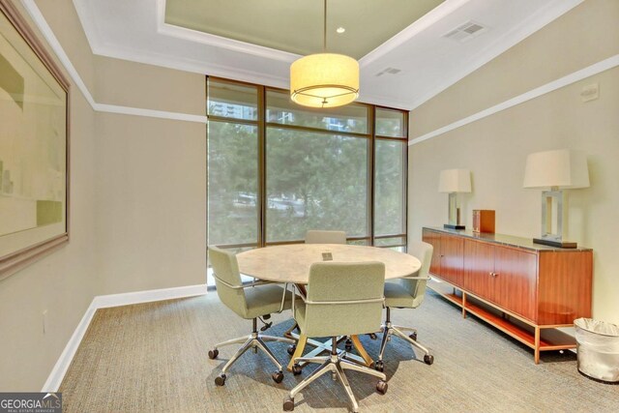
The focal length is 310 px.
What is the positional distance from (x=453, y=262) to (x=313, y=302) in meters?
2.49

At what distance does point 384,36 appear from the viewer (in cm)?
371

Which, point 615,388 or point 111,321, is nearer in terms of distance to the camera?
point 615,388

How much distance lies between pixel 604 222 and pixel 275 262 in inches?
107

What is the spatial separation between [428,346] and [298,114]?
142 inches

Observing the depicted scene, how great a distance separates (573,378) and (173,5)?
4.73 m

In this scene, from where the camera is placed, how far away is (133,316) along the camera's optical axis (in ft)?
11.3

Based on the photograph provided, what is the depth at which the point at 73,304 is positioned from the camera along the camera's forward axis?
2.73 meters

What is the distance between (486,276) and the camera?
3.15 meters

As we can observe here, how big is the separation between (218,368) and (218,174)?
2.63 meters

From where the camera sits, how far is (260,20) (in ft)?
11.1

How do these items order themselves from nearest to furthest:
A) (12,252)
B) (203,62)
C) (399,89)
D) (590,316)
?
(12,252)
(590,316)
(203,62)
(399,89)

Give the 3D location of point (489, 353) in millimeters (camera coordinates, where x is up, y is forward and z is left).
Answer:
(-1272, 2707, -1560)

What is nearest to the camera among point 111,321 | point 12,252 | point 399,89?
point 12,252

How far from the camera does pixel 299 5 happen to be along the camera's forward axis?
3.14 m

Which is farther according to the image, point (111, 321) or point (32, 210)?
point (111, 321)

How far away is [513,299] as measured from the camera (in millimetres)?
2801

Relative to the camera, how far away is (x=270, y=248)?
10.8ft

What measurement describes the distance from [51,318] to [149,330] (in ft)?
3.57

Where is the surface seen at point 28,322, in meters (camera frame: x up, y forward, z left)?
(-0.65, 1.76, 1.58)

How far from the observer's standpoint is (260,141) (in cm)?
458

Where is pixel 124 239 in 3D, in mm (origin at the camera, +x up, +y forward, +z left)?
(-400, 3805, 2252)

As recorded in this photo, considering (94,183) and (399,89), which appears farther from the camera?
(399,89)
